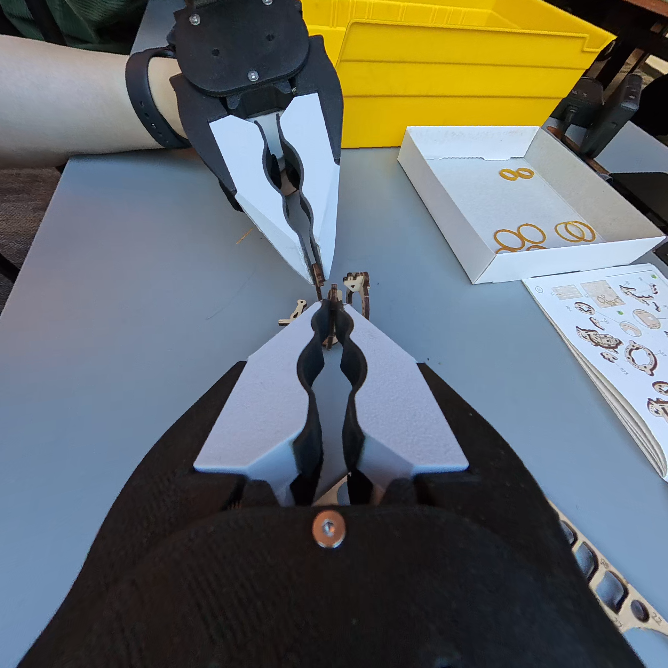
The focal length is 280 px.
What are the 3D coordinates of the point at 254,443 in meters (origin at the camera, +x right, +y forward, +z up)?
(-0.020, 0.069, -0.027)

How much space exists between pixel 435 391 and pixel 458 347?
0.130 meters

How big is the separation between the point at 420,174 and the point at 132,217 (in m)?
0.261

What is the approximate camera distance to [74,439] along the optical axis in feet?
0.479

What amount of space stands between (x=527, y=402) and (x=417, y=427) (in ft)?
0.503

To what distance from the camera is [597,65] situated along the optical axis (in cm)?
181.7

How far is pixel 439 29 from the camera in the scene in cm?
24.1

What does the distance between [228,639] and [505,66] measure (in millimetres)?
432

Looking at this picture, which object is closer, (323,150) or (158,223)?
(323,150)

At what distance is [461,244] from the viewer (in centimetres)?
23.5

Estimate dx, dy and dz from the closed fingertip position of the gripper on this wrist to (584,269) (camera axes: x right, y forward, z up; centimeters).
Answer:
(22.8, 10.0, 4.5)

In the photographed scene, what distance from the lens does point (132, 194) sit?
24.5 centimetres

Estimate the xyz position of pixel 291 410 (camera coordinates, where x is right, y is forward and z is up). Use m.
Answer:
(-0.012, 0.078, -0.021)

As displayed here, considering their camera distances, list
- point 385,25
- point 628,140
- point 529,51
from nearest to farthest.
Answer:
point 385,25, point 529,51, point 628,140

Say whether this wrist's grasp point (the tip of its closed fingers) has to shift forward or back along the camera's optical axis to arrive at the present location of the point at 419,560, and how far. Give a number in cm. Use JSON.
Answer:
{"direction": "back", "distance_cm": 10.7}

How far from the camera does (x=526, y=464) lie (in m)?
0.163

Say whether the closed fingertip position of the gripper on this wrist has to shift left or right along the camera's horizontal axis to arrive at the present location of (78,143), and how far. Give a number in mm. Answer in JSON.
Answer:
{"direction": "left", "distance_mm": 225}

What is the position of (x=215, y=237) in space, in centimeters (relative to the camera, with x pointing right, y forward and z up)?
(-9.7, 23.0, 7.9)

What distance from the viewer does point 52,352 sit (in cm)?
16.8

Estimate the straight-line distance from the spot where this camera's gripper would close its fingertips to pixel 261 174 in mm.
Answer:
85

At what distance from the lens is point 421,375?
90 mm

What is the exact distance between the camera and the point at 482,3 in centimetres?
38.2

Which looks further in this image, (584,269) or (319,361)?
(584,269)

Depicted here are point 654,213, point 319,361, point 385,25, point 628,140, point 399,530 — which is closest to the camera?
point 399,530

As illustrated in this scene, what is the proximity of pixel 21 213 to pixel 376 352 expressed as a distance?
173.3 cm

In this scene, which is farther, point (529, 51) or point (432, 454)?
point (529, 51)

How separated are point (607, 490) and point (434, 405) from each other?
0.166 meters
